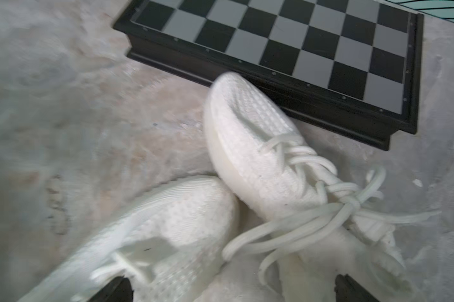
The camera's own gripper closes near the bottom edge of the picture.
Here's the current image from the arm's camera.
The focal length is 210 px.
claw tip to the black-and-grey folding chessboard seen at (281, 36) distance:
23.5 cm.
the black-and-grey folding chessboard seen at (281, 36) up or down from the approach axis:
Up.
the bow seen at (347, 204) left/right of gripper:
Right.
